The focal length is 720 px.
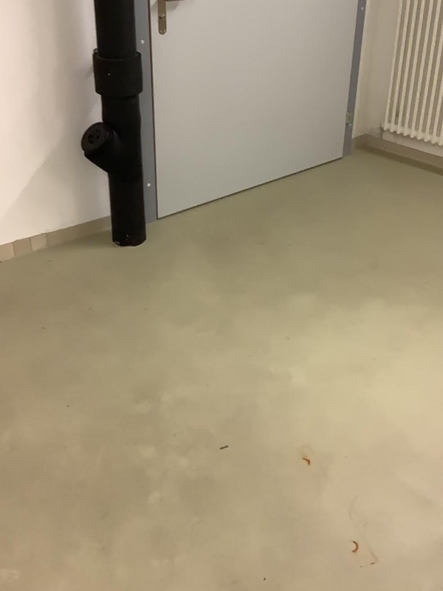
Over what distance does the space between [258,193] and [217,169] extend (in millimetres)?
263

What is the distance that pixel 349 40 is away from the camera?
13.0 feet

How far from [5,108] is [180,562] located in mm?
1851

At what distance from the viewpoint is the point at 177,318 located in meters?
2.74

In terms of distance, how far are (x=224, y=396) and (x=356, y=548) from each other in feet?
2.22

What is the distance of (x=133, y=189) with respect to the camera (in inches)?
122

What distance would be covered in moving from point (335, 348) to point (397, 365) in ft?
0.72

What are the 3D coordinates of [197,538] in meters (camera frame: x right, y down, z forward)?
(-0.06, 0.61, 1.88)

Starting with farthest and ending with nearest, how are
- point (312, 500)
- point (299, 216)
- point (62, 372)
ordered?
point (299, 216)
point (62, 372)
point (312, 500)

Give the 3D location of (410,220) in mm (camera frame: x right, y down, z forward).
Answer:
(922, -365, 3471)

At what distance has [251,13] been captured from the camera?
10.9ft

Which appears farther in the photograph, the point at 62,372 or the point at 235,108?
the point at 235,108

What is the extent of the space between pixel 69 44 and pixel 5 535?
1.88m

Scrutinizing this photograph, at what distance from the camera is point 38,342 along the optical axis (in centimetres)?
259

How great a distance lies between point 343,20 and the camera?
374 centimetres

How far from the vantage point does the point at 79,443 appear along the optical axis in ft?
7.11

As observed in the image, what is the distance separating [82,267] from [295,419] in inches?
48.3

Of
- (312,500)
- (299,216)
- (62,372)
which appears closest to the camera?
(312,500)

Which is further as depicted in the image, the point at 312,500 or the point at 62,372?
the point at 62,372

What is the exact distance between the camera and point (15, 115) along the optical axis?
2.85m

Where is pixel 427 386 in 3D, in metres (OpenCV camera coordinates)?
(0.69, 0.30, 2.41)

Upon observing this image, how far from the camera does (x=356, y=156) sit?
4.26 m
